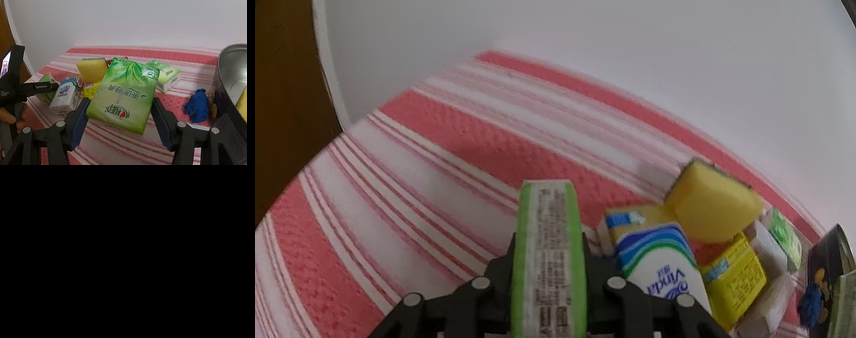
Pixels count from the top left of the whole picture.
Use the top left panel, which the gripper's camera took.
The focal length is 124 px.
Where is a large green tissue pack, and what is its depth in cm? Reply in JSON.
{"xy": [125, 90], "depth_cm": 10.7}
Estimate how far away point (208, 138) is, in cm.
5.3
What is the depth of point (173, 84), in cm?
22.9
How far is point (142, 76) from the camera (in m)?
0.116
